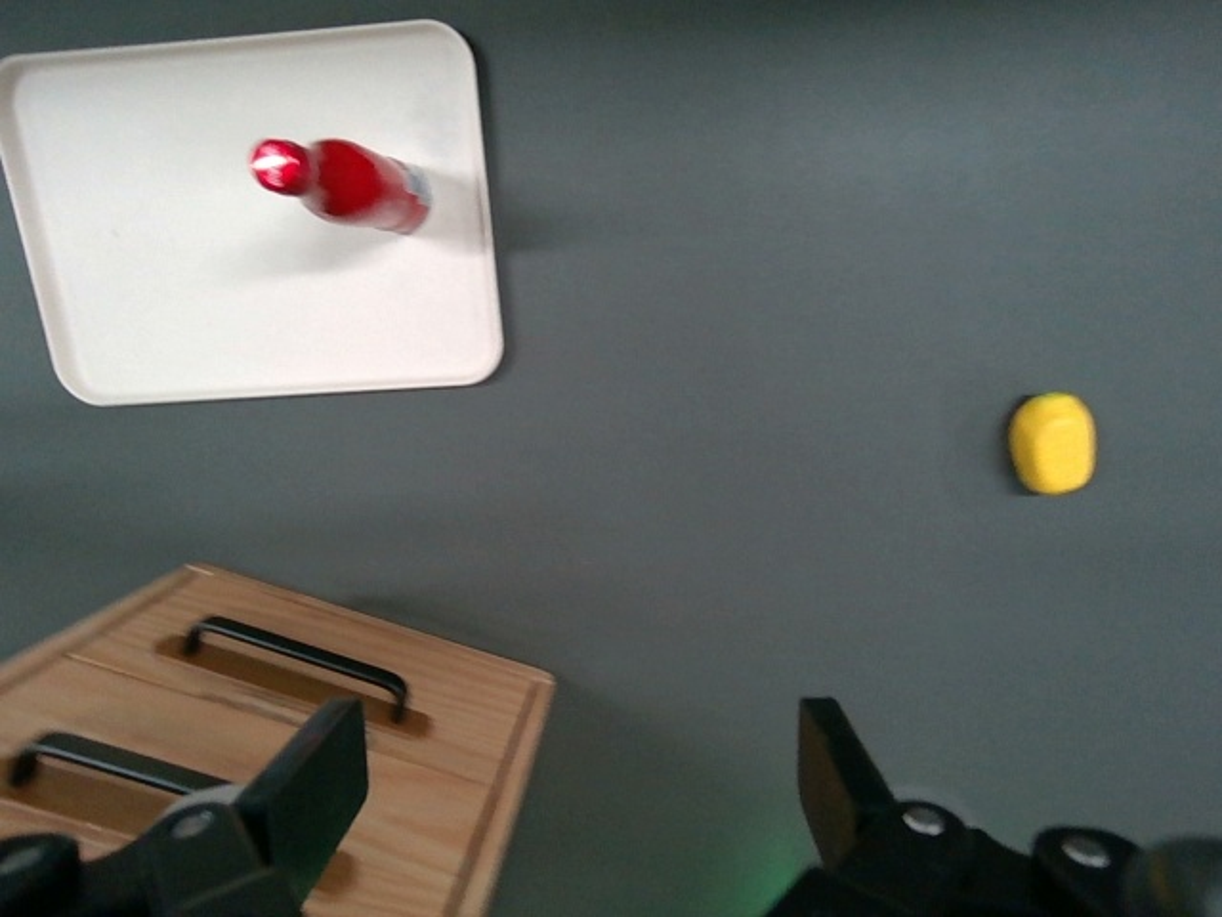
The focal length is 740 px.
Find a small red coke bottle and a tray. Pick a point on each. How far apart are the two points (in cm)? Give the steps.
Small red coke bottle: pixel (354, 186), depth ≈ 44.0 cm
Tray: pixel (188, 285), depth ≈ 59.0 cm
Gap in the image plane ≈ 19.1 cm
Depth gap = 59.0 - 44.0 = 15.0 cm
Distance = √(gap in the image plane² + depth gap²) = √(19.1² + 15.0²) = 24.3 cm
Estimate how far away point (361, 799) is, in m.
0.137
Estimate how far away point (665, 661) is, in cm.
64.8
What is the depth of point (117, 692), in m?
0.474
